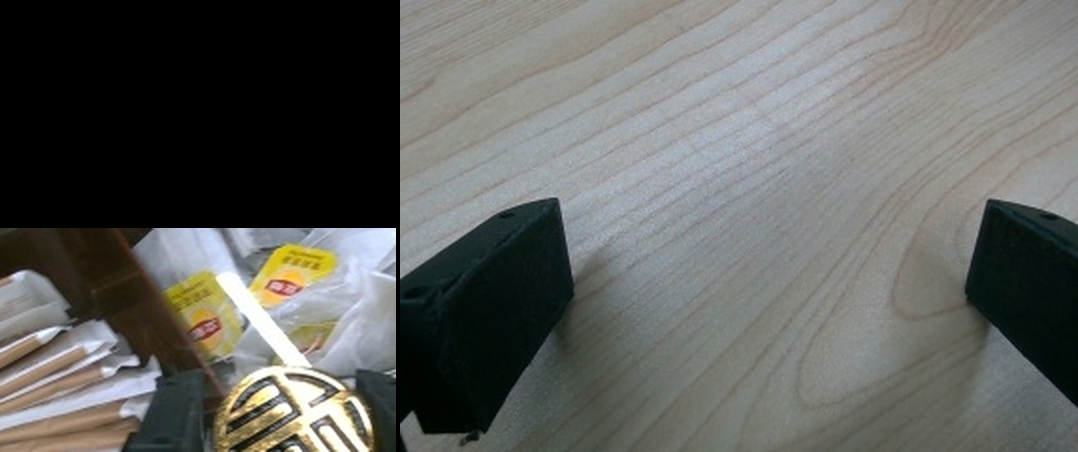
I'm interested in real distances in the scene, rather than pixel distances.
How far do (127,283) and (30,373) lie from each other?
5.9 centimetres

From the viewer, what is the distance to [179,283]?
17.2cm

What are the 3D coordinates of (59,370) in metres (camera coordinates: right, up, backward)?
(-0.048, -0.011, -0.156)

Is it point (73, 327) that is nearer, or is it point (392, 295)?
point (392, 295)

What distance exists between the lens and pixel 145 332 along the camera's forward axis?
17.5 cm

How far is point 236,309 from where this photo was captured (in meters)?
0.162

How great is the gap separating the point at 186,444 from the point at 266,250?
0.387 ft

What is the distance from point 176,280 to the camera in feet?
0.567

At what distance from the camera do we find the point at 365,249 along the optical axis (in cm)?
15.5

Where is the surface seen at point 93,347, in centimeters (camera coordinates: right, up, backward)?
(-3.7, -0.3, -16.1)

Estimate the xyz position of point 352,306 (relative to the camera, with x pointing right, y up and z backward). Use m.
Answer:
(0.052, 0.011, -0.142)

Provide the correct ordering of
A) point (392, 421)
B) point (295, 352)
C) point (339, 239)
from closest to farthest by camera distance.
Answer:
point (392, 421)
point (295, 352)
point (339, 239)

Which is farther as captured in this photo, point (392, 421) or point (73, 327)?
point (73, 327)

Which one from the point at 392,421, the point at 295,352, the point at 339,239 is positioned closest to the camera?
the point at 392,421

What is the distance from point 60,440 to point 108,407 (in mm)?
17

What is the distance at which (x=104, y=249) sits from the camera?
0.603 ft

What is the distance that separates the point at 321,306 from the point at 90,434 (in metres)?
0.082

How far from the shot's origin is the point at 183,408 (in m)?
0.085

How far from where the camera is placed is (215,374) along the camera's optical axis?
13.7cm

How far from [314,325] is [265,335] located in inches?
0.67

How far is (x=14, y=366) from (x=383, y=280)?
5.07 inches

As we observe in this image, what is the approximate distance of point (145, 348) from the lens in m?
0.166

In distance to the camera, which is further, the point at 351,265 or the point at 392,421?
the point at 351,265
